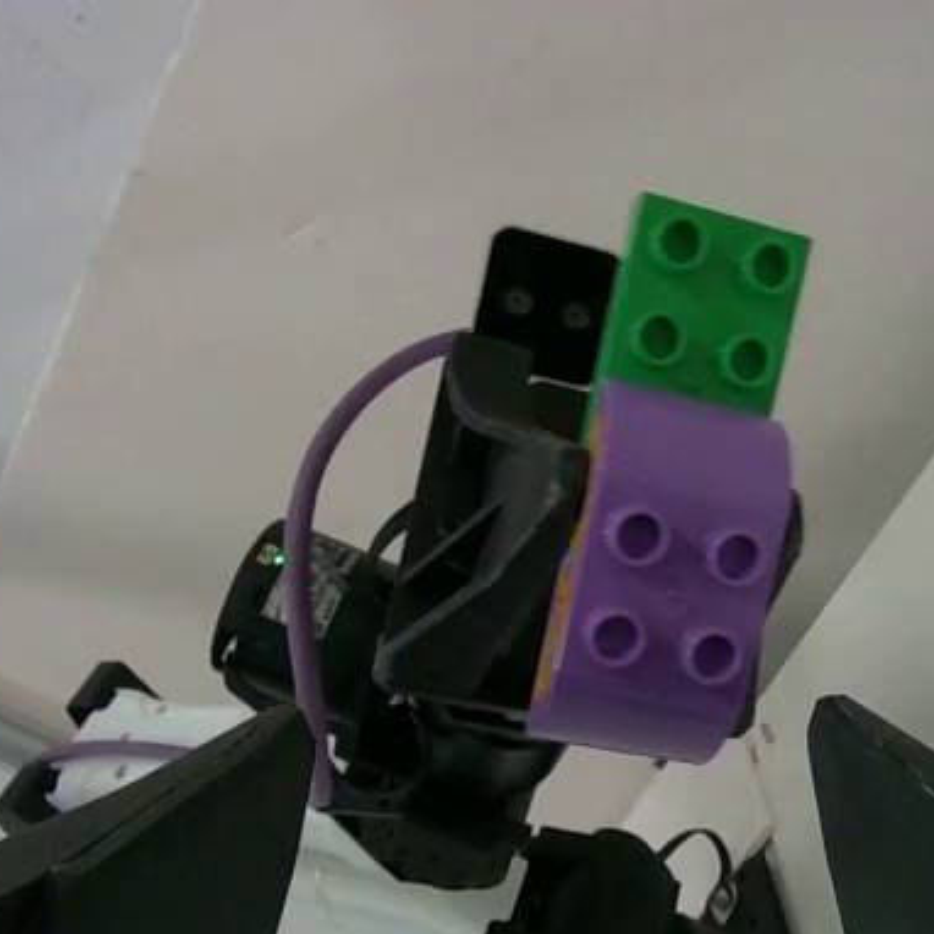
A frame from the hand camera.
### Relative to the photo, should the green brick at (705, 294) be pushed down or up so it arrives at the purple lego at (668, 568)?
Down

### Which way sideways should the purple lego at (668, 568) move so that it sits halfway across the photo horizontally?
Left

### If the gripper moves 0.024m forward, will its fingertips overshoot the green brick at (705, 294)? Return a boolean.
False

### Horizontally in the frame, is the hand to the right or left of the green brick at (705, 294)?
Left

